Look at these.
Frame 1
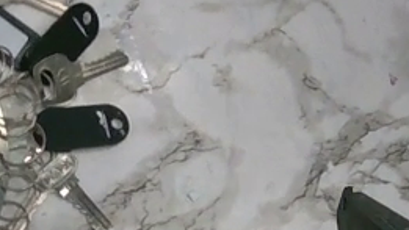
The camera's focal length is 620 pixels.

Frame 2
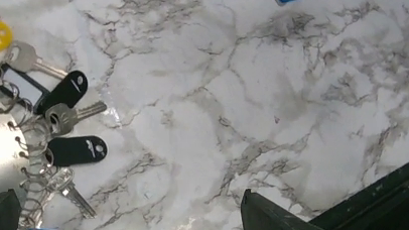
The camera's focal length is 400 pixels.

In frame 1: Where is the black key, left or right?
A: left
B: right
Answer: A
